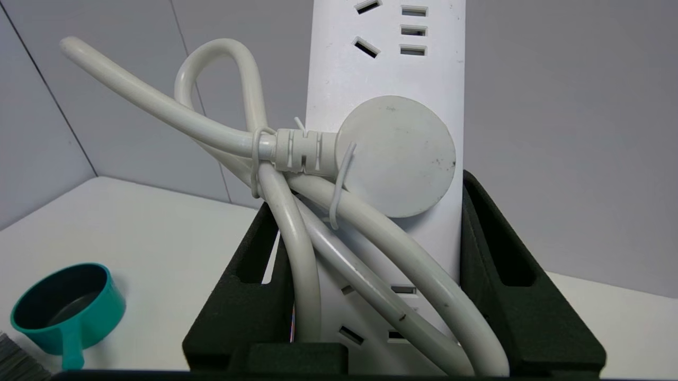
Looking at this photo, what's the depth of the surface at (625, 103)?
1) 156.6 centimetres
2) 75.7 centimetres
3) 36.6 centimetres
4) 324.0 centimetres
3) 36.6 centimetres
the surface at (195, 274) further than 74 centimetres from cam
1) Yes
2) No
2) No
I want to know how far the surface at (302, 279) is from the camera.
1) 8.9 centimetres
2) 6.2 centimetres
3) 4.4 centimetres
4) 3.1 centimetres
1) 8.9 centimetres
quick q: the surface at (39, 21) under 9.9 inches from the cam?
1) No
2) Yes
1) No
